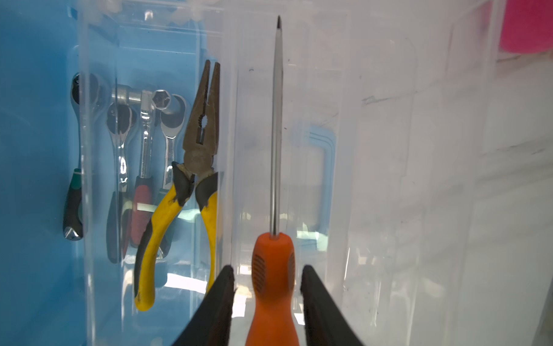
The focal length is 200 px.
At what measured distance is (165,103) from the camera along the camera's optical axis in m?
0.166

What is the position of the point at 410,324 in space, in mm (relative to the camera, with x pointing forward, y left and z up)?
(274, -166, -175)

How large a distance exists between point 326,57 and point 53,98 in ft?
0.877

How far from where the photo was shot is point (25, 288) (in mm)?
166

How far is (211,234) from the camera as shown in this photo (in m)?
0.137

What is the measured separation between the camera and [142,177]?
0.197 metres

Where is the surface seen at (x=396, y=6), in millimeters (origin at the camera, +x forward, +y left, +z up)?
(217, -128, 167)

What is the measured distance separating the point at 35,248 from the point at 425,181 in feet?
1.300

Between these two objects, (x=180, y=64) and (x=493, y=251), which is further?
(x=493, y=251)

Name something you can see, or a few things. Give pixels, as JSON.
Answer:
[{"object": "orange-black screwdriver", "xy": [273, 275]}]

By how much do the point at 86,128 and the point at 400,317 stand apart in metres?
0.410

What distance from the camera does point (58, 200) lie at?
18.7cm

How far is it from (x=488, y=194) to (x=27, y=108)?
0.476 m

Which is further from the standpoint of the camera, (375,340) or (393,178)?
(375,340)

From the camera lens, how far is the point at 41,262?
17.7cm

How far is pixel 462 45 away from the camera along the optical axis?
23.2cm

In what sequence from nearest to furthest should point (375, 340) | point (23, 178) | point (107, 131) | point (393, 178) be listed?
point (23, 178), point (107, 131), point (393, 178), point (375, 340)

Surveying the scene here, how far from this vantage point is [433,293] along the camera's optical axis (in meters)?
0.271
